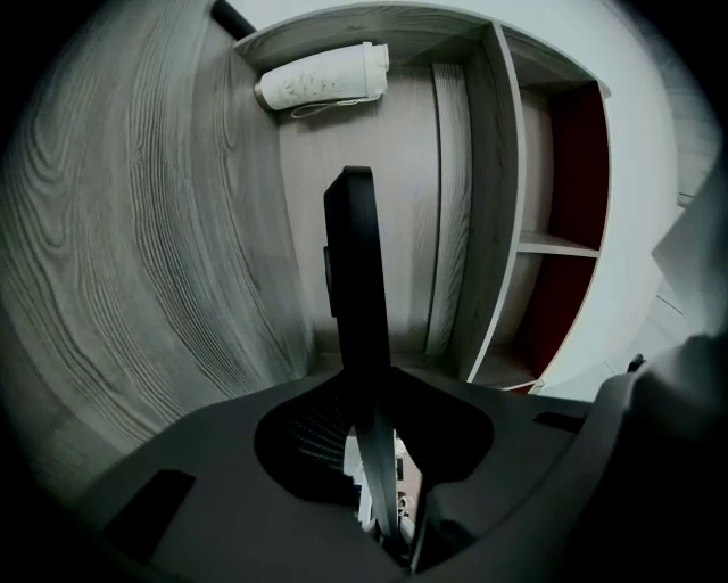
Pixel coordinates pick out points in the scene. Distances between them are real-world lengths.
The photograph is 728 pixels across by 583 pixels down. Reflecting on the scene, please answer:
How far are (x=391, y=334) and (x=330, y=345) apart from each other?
164 millimetres

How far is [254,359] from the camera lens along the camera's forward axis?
0.693ft

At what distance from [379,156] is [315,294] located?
0.963 ft

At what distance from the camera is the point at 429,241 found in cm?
29.5

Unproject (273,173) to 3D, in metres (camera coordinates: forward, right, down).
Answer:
(0.236, -0.157, -0.196)

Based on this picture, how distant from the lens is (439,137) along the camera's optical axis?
210 mm

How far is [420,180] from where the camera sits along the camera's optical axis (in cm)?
25.0

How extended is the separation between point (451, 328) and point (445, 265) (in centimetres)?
15.1

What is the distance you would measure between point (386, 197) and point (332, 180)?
96mm

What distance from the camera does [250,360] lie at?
203 millimetres

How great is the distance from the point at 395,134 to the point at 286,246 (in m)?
0.27

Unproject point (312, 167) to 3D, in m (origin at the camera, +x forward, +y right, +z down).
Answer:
(0.253, -0.094, -0.211)

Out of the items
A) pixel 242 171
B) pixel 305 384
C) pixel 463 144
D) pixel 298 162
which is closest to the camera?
pixel 305 384

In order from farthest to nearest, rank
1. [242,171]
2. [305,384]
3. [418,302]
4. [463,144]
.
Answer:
[418,302] > [463,144] > [242,171] > [305,384]

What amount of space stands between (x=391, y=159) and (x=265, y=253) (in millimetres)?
252

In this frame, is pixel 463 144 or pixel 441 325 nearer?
pixel 463 144

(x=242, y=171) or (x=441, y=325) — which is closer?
(x=242, y=171)

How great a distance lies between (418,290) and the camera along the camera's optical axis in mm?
342

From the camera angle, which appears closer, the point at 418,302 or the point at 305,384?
the point at 305,384

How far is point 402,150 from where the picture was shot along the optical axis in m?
0.23

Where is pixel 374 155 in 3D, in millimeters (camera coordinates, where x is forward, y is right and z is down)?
(239, 13, -220)

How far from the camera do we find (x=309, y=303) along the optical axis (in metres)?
0.38

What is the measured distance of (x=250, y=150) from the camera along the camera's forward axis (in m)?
0.17
